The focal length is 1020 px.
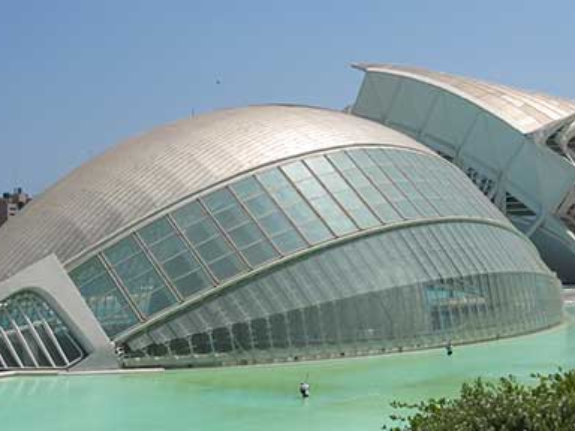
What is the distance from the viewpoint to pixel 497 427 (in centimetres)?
858

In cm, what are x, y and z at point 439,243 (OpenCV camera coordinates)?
(451, 82, 3026)

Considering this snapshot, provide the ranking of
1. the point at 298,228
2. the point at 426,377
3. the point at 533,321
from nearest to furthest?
the point at 426,377, the point at 298,228, the point at 533,321

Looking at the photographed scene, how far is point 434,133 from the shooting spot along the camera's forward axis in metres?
73.5

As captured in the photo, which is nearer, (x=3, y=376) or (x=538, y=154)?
(x=3, y=376)

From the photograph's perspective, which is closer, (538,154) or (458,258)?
(458,258)

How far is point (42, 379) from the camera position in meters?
23.7

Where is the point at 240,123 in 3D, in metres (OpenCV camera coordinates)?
(-1.48, -2.88, 31.97)

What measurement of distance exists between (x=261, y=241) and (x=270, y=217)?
101 cm

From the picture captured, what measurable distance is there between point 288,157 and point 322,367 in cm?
727

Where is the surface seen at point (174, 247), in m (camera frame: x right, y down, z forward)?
(-2.95, 0.84, 26.68)

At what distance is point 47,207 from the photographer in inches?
1136

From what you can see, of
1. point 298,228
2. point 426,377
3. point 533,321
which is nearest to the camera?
point 426,377

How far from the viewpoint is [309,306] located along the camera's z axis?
86.6 ft

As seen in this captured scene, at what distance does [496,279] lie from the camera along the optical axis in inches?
1239

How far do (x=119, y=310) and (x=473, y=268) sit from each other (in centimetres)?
1102

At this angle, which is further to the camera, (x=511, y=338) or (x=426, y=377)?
(x=511, y=338)

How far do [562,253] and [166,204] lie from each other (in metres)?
46.6

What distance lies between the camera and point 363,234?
92.9ft

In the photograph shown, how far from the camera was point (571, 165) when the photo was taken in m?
67.5

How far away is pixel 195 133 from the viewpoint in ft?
103

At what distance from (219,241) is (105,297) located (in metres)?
3.35

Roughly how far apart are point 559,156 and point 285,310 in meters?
46.2
